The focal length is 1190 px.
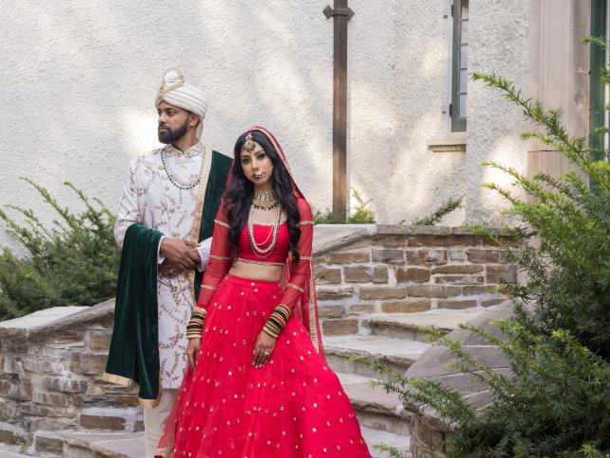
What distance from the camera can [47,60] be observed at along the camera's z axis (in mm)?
9153

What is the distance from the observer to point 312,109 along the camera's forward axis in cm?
1078

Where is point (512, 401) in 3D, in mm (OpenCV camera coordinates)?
(591, 492, 3379)

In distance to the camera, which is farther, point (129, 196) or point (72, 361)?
point (72, 361)

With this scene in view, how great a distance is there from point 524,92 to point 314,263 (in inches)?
66.7

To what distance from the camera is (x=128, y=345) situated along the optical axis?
542cm

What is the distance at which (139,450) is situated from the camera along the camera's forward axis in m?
6.31

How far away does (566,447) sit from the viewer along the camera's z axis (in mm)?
3178

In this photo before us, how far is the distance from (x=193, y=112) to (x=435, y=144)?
5324mm

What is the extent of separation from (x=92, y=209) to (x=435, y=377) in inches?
193

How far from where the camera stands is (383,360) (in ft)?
21.7

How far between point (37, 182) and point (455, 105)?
3.76 meters

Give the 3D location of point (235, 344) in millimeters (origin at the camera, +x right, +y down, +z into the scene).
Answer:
(-294, 486, 4966)

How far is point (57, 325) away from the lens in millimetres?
6972

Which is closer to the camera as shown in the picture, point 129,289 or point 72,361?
point 129,289

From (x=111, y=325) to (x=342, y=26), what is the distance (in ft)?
15.5

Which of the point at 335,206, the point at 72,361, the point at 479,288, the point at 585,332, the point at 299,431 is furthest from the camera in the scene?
the point at 335,206

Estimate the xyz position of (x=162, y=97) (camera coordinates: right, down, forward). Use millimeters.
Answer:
(-645, -591, 5380)

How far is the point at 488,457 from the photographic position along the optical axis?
3.41 m

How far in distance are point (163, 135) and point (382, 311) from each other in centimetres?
284

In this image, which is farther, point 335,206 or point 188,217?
point 335,206

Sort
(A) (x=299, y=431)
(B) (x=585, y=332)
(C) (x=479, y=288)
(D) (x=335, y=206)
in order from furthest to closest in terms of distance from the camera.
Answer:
(D) (x=335, y=206) → (C) (x=479, y=288) → (A) (x=299, y=431) → (B) (x=585, y=332)

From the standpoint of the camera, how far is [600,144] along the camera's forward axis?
7359mm
